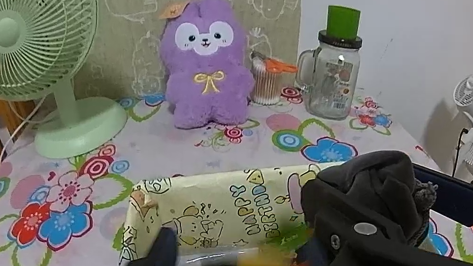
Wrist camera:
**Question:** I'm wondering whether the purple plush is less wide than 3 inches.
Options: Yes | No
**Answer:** No

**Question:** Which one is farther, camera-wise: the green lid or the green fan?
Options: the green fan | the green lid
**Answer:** the green lid

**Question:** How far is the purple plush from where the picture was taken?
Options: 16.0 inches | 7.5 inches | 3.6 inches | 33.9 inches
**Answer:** 16.0 inches

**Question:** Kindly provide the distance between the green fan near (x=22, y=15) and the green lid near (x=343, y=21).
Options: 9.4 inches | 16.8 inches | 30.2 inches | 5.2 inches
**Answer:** 16.8 inches

